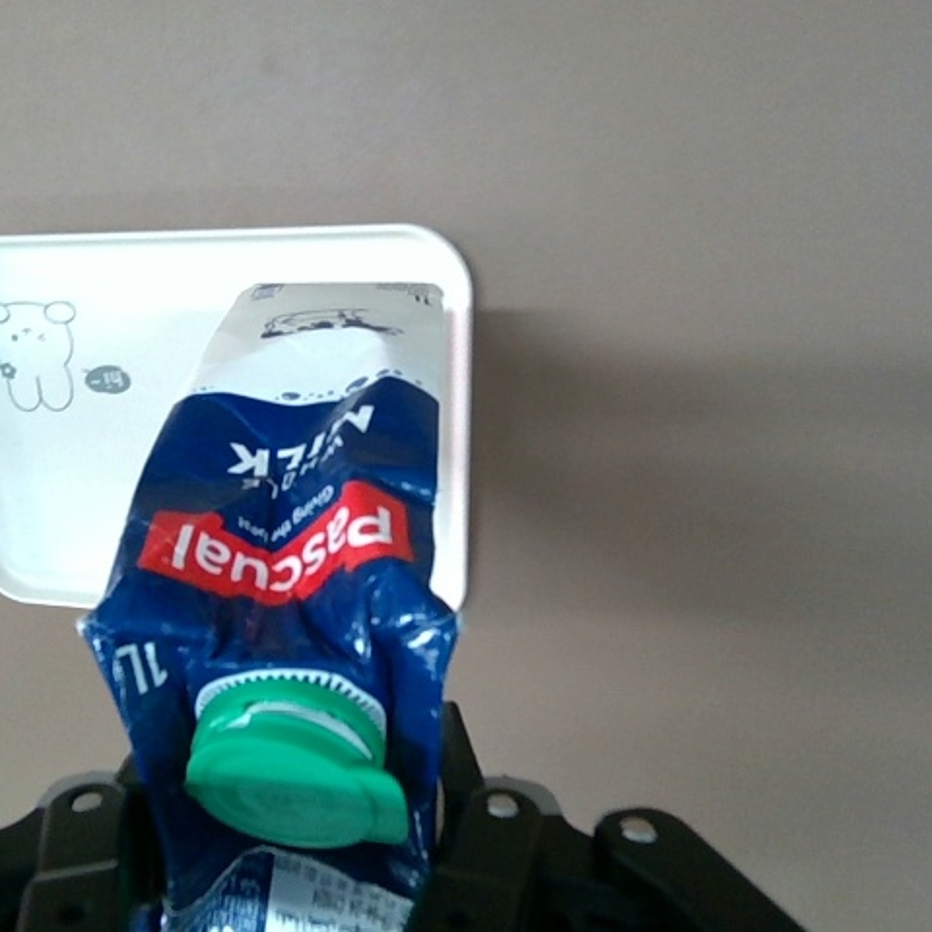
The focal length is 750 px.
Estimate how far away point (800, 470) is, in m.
0.364
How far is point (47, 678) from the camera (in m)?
0.506
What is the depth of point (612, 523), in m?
0.392
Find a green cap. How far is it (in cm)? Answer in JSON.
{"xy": [286, 758], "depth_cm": 10.7}
